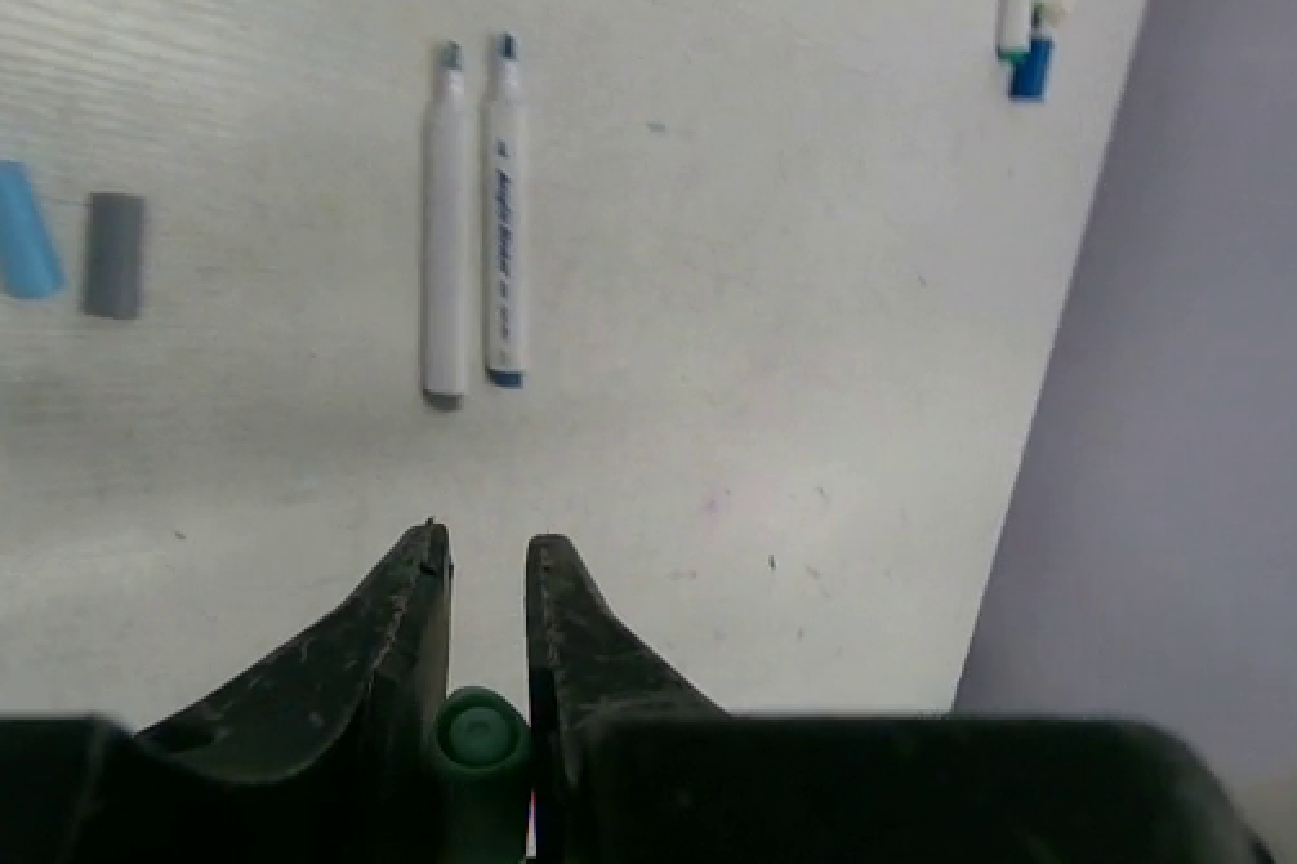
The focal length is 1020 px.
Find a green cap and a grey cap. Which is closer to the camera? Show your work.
Green cap: pixel (480, 738), depth ≈ 12.0 cm
Grey cap: pixel (114, 269), depth ≈ 24.8 cm
Comparison: 12.0 < 24.8
Closer: green cap
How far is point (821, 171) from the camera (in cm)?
43.9
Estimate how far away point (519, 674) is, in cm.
40.4
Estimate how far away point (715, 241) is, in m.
0.406
